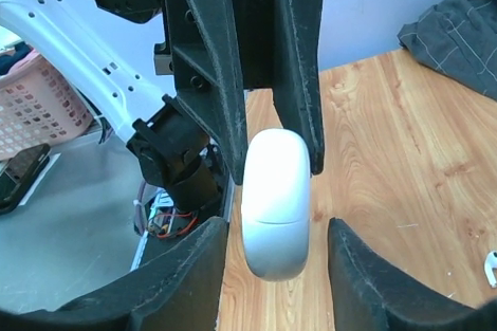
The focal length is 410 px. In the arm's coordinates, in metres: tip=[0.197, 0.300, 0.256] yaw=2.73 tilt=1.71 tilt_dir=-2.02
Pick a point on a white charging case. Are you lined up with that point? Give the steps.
White charging case: pixel (277, 192)
Spot straight below the gripper: (276, 227)
Error right in the image ≈ 0.010 m
Error up in the image ≈ -0.016 m (measured in the arm's xy plane; from this camera angle, the point appears above the landing spot)
Image right, in the arm's axes = (cos(yaw), sin(yaw)) = (cos(2.73), sin(2.73)) = (-0.916, 0.400)
Image up, in the arm's axes = (-sin(yaw), cos(yaw)) = (-0.400, -0.916)
Move = error right · image right + error up · image up = 0.010 · (-0.916, 0.400) + (-0.016) · (-0.400, -0.916) = (-0.003, 0.019) m
New position = tip + move = (0.197, 0.300) + (-0.003, 0.019) = (0.194, 0.319) m
Distance to move = √((-0.003)² + 0.019²) = 0.019 m
Lined up (within 0.02 m)? 0.019 < 0.02, so yes
